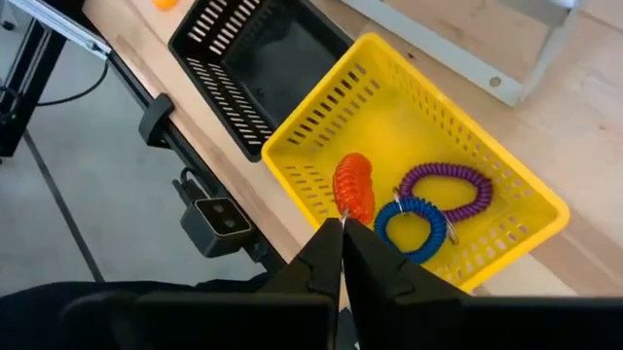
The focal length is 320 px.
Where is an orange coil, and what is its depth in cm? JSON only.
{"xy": [353, 193], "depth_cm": 12.9}
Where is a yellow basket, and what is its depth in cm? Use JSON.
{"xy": [375, 112], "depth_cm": 25.2}
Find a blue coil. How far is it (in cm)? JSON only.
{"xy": [416, 205], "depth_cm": 21.7}
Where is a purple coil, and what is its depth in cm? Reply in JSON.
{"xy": [442, 169], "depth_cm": 22.2}
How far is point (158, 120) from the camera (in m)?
0.36
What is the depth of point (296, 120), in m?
0.22
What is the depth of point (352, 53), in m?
0.21
